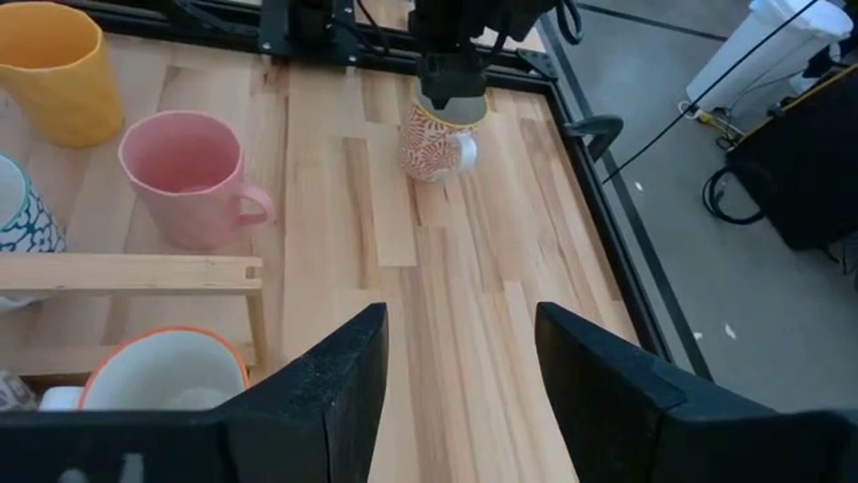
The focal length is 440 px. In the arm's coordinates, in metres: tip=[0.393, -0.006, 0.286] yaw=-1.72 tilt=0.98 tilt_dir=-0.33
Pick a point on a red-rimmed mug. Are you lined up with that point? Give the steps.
Red-rimmed mug: at (174, 370)
Where the gripper would land if it went straight down: (341, 469)
Offset right in the picture ≈ -0.121 m
Offset up in the picture ≈ 0.044 m
Picture right, in the arm's axes = (cos(yaw), sin(yaw)) = (cos(-1.72), sin(-1.72)) = (-0.149, -0.989)
Picture up, in the arm's axes = (-sin(yaw), cos(yaw)) = (0.989, -0.149)
Move = offset right × picture right + offset up × picture up = -0.121 × (-0.149, -0.989) + 0.044 × (0.989, -0.149) = (0.062, 0.113) m
New position = tip + move = (0.393, -0.006) + (0.062, 0.113) = (0.455, 0.107) m
Distance to move = √(0.062² + 0.113²) = 0.129 m
Lined up (within 0.02 m)? 0.129 ≥ 0.02, so no
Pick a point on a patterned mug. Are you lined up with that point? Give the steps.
Patterned mug: at (31, 234)
Where the gripper would land if it went straight down: (341, 469)
Offset right in the picture ≈ -0.232 m
Offset up in the picture ≈ 0.123 m
Picture right, in the arm's axes = (cos(yaw), sin(yaw)) = (cos(-1.72), sin(-1.72)) = (-0.149, -0.989)
Picture up, in the arm's axes = (-sin(yaw), cos(yaw)) = (0.989, -0.149)
Move = offset right × picture right + offset up × picture up = -0.232 × (-0.149, -0.989) + 0.123 × (0.989, -0.149) = (0.156, 0.211) m
New position = tip + move = (0.393, -0.006) + (0.156, 0.211) = (0.549, 0.205) m
Distance to move = √(0.156² + 0.211²) = 0.262 m
Lined up (within 0.02 m)? 0.262 ≥ 0.02, so no
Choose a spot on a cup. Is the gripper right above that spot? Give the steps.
Cup: at (436, 132)
Where the gripper would land if it went straight down: (341, 469)
Offset right in the picture ≈ 0.053 m
Offset up in the picture ≈ 0.302 m
Picture right, in the arm's axes = (cos(yaw), sin(yaw)) = (cos(-1.72), sin(-1.72)) = (-0.149, -0.989)
Picture up, in the arm's axes = (-sin(yaw), cos(yaw)) = (0.989, -0.149)
Move = offset right × picture right + offset up × picture up = 0.053 × (-0.149, -0.989) + 0.302 × (0.989, -0.149) = (0.291, -0.097) m
New position = tip + move = (0.393, -0.006) + (0.291, -0.097) = (0.684, -0.103) m
Distance to move = √(0.291² + (-0.097)²) = 0.307 m
Lined up (within 0.02 m)? 0.307 ≥ 0.02, so no
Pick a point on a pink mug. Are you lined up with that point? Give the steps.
Pink mug: at (180, 146)
Where the gripper would land if it went straight down: (341, 469)
Offset right in the picture ≈ -0.172 m
Offset up in the picture ≈ 0.232 m
Picture right, in the arm's axes = (cos(yaw), sin(yaw)) = (cos(-1.72), sin(-1.72)) = (-0.149, -0.989)
Picture up, in the arm's axes = (-sin(yaw), cos(yaw)) = (0.989, -0.149)
Move = offset right × picture right + offset up × picture up = -0.172 × (-0.149, -0.989) + 0.232 × (0.989, -0.149) = (0.255, 0.136) m
New position = tip + move = (0.393, -0.006) + (0.255, 0.136) = (0.648, 0.130) m
Distance to move = √(0.255² + 0.136²) = 0.289 m
Lined up (within 0.02 m)? 0.289 ≥ 0.02, so no
